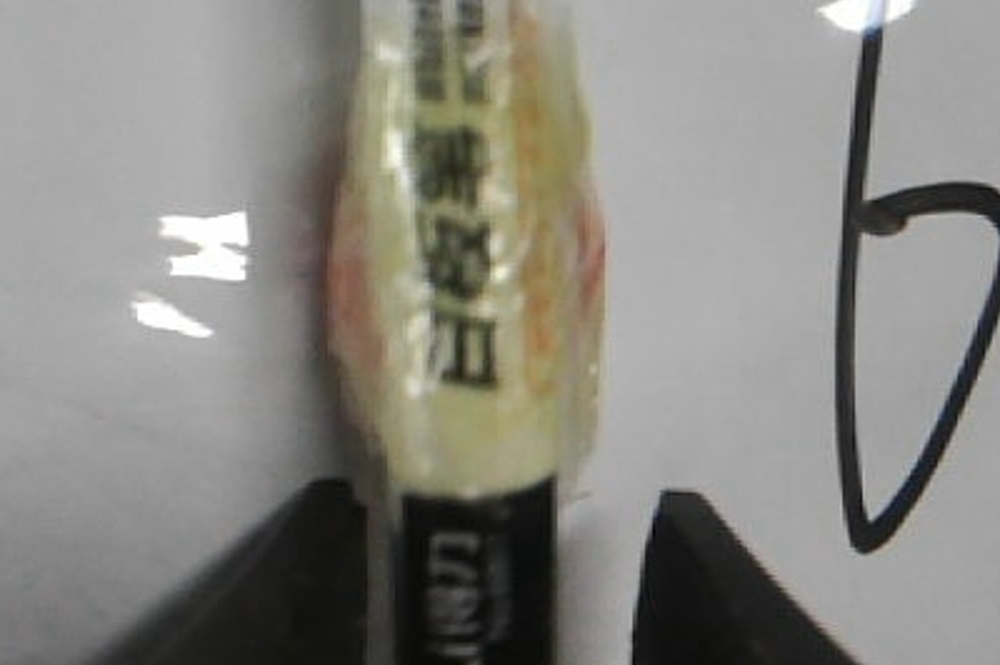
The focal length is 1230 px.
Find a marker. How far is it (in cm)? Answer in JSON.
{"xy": [466, 253], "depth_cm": 9.5}
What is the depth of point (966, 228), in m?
0.154
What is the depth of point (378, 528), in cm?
11.9
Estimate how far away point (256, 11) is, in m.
0.100
